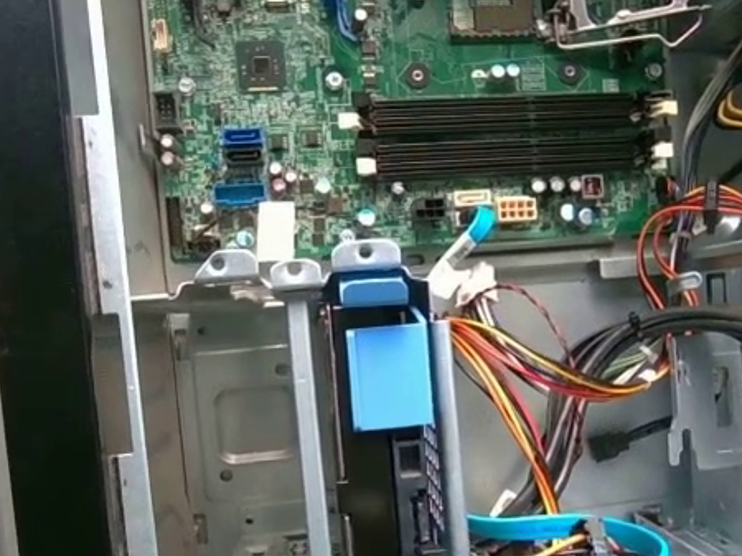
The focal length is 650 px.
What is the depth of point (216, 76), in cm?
29.1
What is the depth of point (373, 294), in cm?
15.9
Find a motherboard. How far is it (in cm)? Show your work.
Pixel: (360, 84)
Edges: (152, 97), (660, 97)
Size in pixels = 660 - 152 = 508 px
True size: about 23.2 cm
Distance from the camera = focal length * true size / size in pixels = 650 * 23.2 / 508 = 29.7 cm
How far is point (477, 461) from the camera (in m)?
0.330
